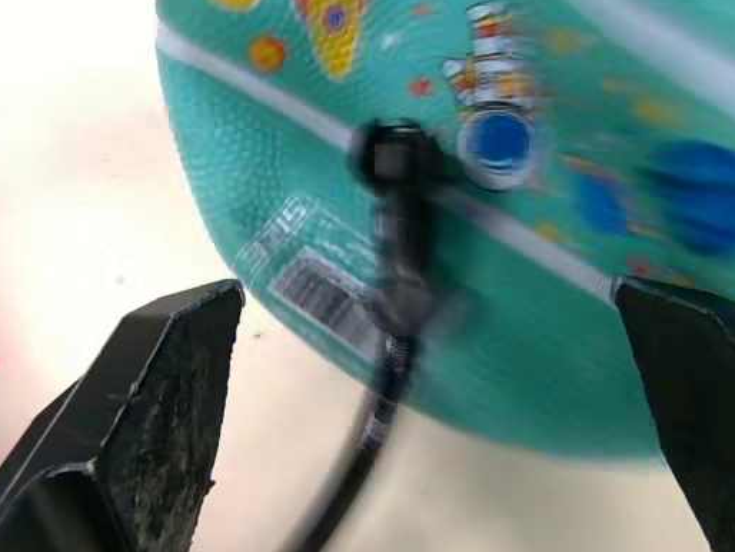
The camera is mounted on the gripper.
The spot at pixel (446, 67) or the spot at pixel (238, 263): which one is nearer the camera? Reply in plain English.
Looking at the spot at pixel (446, 67) and the spot at pixel (238, 263), what sits nearer the lens is the spot at pixel (446, 67).

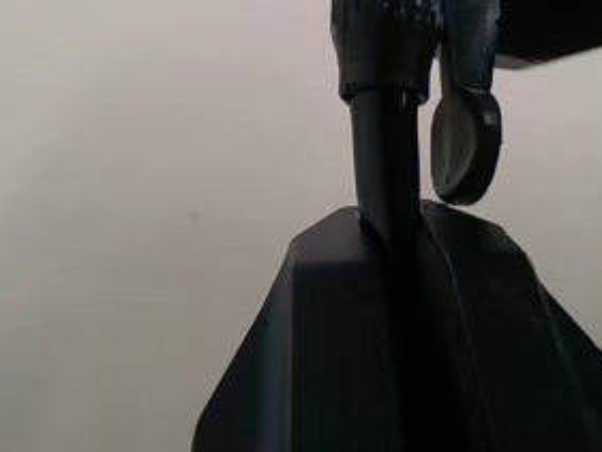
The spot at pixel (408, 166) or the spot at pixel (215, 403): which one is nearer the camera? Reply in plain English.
Looking at the spot at pixel (408, 166) and the spot at pixel (215, 403), what sits nearer the lens is the spot at pixel (215, 403).

